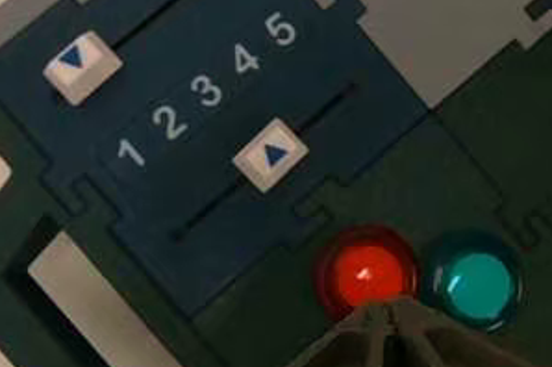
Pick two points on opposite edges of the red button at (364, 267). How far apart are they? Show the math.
True size ≈ 3.0 cm
Opposite edges: (316, 284), (409, 252)
Apparent size = √((409 - 316)² + (284 - 252)²) = 98 px
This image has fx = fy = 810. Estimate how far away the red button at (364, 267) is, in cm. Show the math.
Depth = focal length · true size / apparent size = 810 · 3.0 / 98 = 24.8 cm
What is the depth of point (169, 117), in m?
0.243
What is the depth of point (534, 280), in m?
0.254
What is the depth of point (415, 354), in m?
0.112
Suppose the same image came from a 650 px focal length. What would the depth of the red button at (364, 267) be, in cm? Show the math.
Depth = focal length · true size / apparent size = 650 · 3.0 / 98 = 19.9 cm
